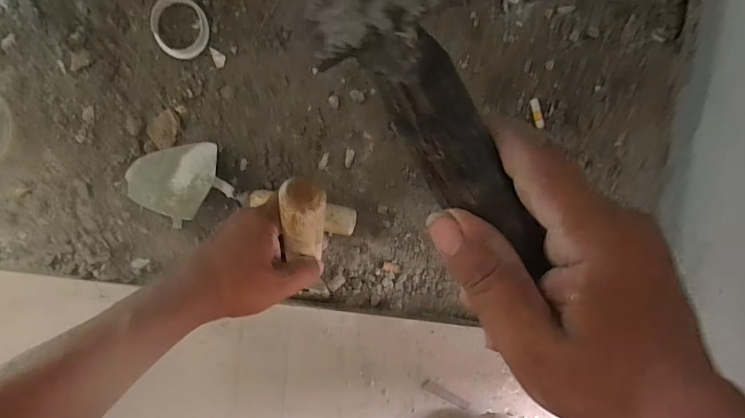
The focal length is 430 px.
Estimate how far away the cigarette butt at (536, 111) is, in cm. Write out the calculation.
Edges: (533, 97), (540, 129)
Real size ≈ 3.5 cm
Apparent size = √((540 − 533)² + (129 − 97)²) = 33 px
Depth = focal length × real size / apparent size = 430 × 3.5 / 33 = 45.6 cm
